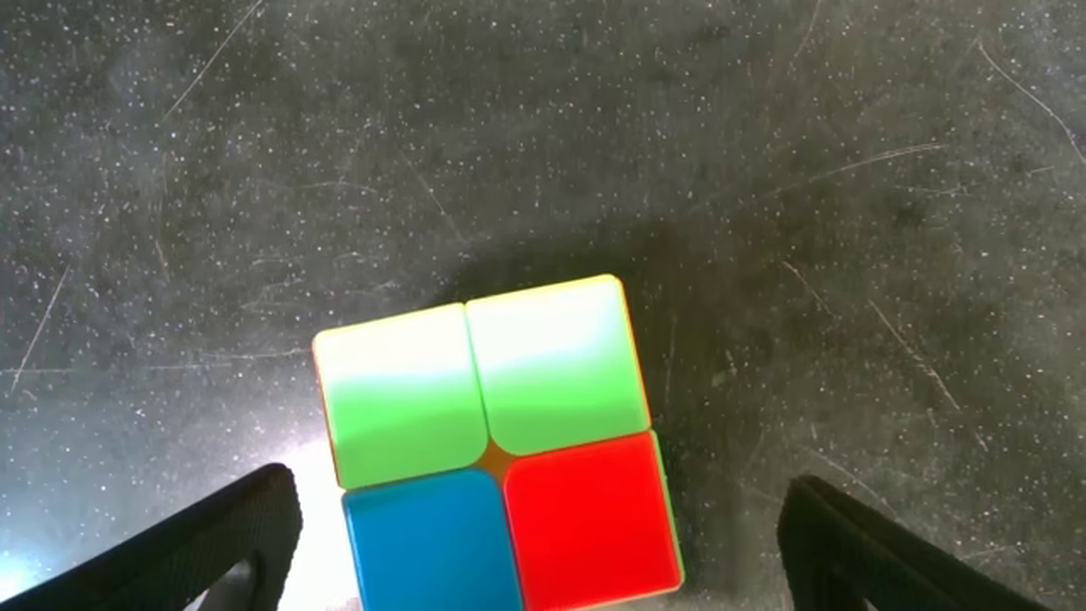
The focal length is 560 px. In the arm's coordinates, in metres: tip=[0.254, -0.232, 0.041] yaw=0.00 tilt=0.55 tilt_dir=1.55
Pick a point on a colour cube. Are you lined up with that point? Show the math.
Colour cube: pixel (496, 450)
Where the gripper would land: (541, 481)
Gap right in the picture ≈ -0.007 m
Gap up in the picture ≈ 0.009 m
Picture right, in the arm's axes = (cos(yaw), sin(yaw)) = (cos(0.00), sin(0.00)) = (1.000, 0.000)
Picture up, in the arm's axes = (-sin(yaw), cos(yaw)) = (0.000, 1.000)
Move = gap right × picture right + gap up × picture up = -0.007 × (1.000, 0.000) + 0.009 × (0.000, 1.000) = (-0.007, 0.009) m
Goal = tip + move = (0.254, -0.232) + (-0.007, 0.009) = (0.247, -0.223) m
Distance to move = √((-0.007)² + 0.009²) = 0.011 m
Lined up (within 0.02 m)? 0.011 < 0.02, so yes
